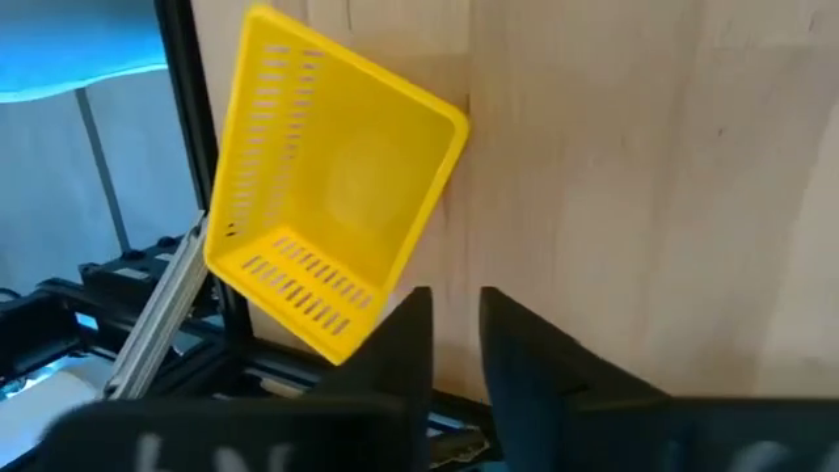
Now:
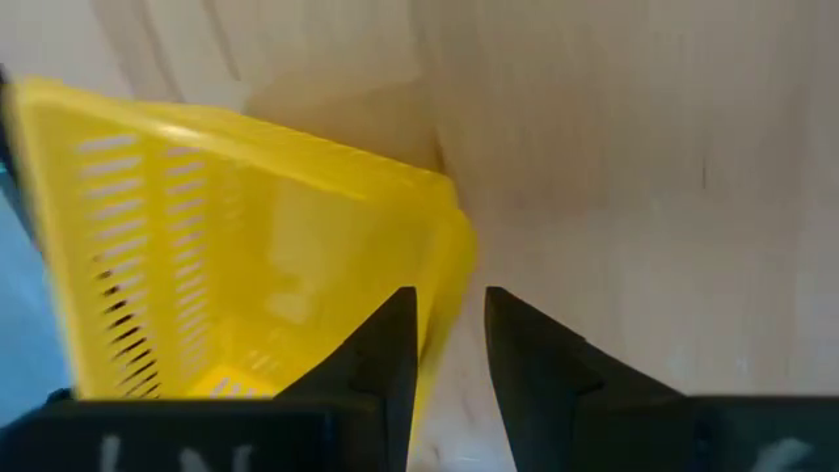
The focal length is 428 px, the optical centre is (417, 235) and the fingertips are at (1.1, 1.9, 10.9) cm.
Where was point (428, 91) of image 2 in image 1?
[471, 61]
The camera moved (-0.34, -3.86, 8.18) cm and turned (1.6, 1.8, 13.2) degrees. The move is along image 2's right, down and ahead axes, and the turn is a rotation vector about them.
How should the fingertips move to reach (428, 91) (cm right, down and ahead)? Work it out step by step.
In image 1: (471, 61)
Lens distortion: small
With the camera's turn undone = (471, 61) rotated by (-1.6, -1.8, -13.2) degrees = (418, 69)
Shift in y = 69 - 91 = -22 px
Pixels from centre = 69 - 235 = -166 px
Depth = (focal length · move down - pixels from centre · move ahead) / shift = (428 · (-3.86) - (-166) · 8.18) / (-22) = (-1652.08 - (-1357.88)) / (-22) = -294.2 / (-22) = 13.4 cm
Right of the camera = (x - centre x) · depth / focal length = (428 - 417) · 13.4 / 428 = 0.3 cm
Down from the camera = (y - centre y) · depth / focal length = (91 - 235) · 13.4 / 428 = -4.5 cm
Offset = (right, down, depth) - fingertips = (0.3, -4.5, 13.4) - (1.1, 1.9, 10.9) = (-0.8, -6.4, 2.5) cm
Between the fingers? no
